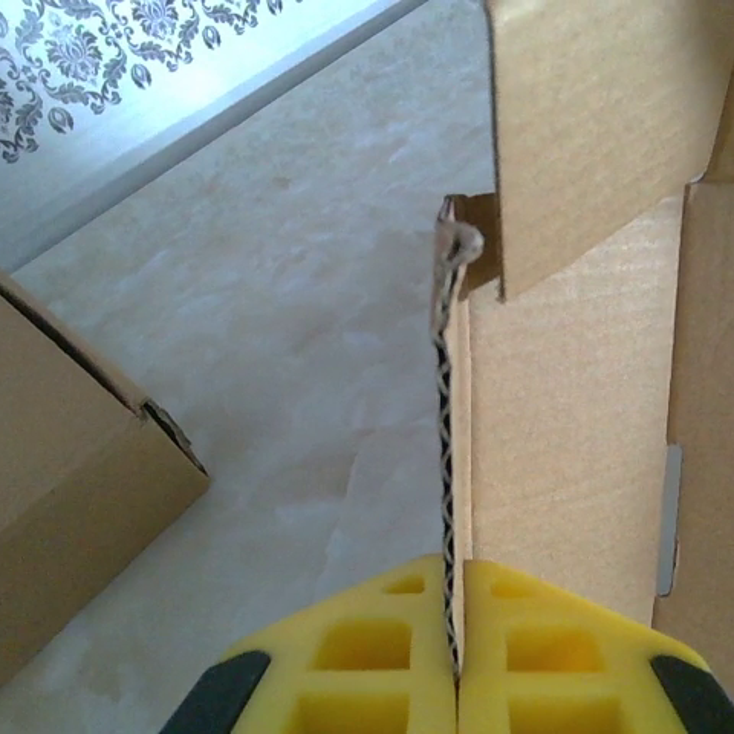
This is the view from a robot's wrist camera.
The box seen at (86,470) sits 0.153 metres from the gripper's fingertips.
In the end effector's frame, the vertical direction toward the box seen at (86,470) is down.
